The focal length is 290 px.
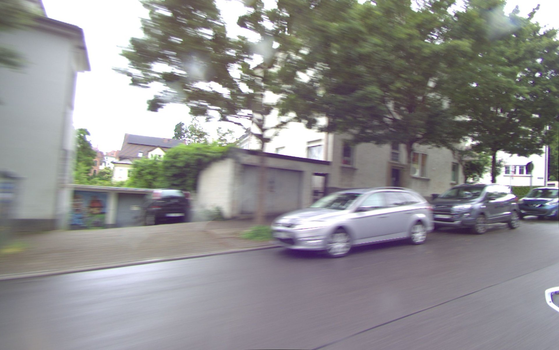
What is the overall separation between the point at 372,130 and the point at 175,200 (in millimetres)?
8369

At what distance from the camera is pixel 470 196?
32.0 ft

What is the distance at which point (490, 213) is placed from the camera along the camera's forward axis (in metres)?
9.95

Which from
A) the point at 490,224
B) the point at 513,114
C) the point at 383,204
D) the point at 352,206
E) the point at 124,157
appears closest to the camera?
the point at 352,206

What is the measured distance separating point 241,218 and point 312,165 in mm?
4463

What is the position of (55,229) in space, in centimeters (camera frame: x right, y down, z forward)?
(-666, 150, 845)

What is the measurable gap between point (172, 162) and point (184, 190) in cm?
296

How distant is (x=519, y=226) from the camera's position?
1016cm

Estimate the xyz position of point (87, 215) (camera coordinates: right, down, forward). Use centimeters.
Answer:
(-1086, 205, 1602)

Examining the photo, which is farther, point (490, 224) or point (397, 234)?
point (490, 224)

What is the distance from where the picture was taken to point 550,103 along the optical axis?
1356 cm

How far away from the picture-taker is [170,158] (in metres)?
14.8

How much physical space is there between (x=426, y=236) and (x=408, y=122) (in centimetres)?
477

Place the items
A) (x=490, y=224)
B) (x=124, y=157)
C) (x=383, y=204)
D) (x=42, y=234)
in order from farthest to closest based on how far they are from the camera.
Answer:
(x=124, y=157) > (x=490, y=224) > (x=42, y=234) > (x=383, y=204)

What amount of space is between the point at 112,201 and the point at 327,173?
1244cm

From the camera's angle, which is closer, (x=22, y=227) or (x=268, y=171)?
(x=22, y=227)

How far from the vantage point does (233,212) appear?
11.7m

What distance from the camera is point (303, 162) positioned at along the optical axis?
13.6m

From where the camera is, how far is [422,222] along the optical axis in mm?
7922

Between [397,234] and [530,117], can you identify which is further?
[530,117]

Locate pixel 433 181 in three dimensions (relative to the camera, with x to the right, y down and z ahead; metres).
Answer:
(10.16, 0.30, 19.15)

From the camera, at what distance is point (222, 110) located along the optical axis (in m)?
9.54

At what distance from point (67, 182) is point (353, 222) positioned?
10553mm
